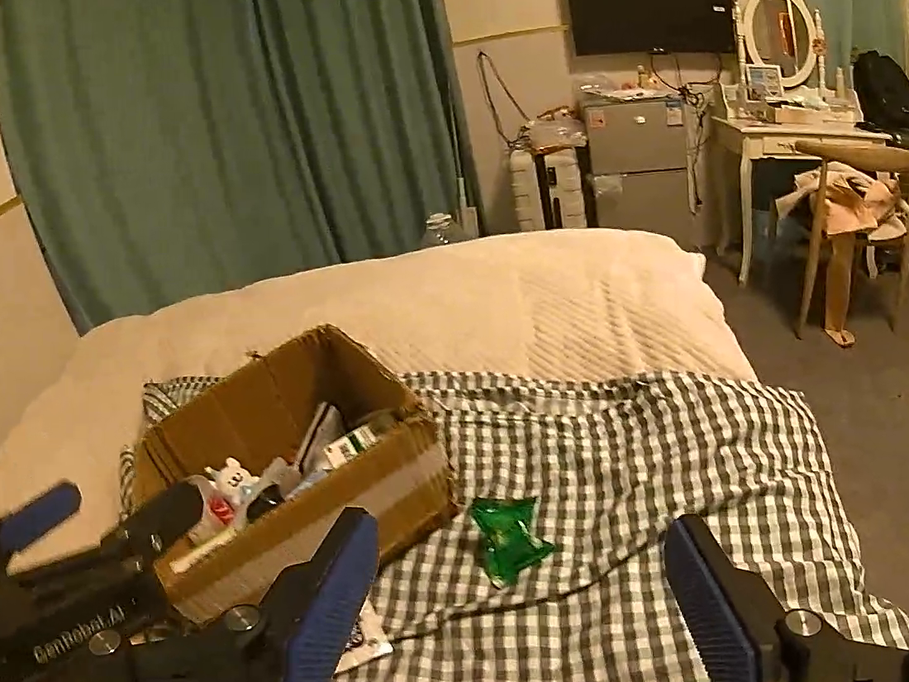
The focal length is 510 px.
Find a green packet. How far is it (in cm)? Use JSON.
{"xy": [508, 537], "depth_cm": 44.9}
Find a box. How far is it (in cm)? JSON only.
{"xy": [276, 542], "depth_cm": 34.7}
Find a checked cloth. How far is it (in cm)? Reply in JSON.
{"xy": [607, 657], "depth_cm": 35.5}
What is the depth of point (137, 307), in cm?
125.7
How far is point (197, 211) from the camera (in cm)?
157.7
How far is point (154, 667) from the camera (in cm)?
6.3
